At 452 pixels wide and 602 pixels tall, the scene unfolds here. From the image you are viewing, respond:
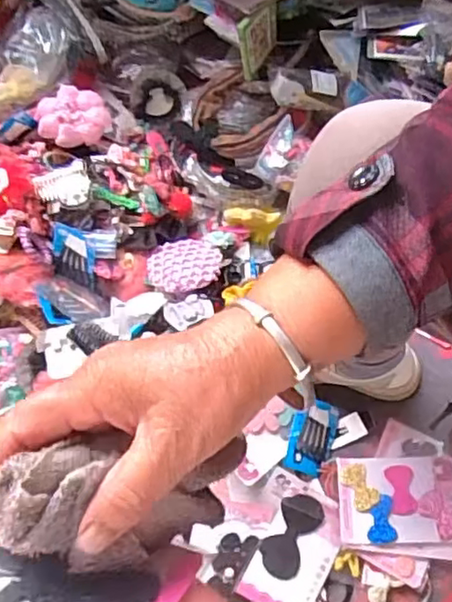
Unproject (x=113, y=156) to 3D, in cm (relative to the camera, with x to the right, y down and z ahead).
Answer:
(-16.0, -21.2, 90.5)

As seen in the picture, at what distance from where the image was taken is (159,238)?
2.856ft

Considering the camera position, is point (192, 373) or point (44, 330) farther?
point (44, 330)

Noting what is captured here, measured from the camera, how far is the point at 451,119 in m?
0.305

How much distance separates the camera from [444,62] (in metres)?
0.783

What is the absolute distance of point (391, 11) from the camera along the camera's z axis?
856 millimetres

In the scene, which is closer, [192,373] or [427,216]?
[192,373]

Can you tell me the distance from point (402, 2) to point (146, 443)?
2.795ft

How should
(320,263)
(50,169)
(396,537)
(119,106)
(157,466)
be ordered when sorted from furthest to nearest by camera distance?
(119,106), (50,169), (396,537), (320,263), (157,466)

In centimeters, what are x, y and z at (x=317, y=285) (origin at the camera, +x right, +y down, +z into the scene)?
(4.3, -0.7, 27.7)

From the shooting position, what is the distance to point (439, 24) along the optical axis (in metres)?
0.782

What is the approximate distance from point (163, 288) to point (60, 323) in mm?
136

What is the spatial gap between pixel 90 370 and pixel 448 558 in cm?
58.4

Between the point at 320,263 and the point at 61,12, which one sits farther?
the point at 61,12

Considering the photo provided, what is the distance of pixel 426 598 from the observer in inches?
27.17

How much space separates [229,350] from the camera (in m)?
0.265

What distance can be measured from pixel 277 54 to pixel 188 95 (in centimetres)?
15.6

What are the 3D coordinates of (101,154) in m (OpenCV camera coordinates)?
(-0.180, -0.218, 0.921)

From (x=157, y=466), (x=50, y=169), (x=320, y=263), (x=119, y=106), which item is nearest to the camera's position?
(x=157, y=466)

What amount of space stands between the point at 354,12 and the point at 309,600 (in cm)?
80.7

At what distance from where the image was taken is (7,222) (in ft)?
2.740

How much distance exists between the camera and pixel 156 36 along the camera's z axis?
3.298 ft

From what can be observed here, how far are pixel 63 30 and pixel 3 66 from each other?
13.9 cm
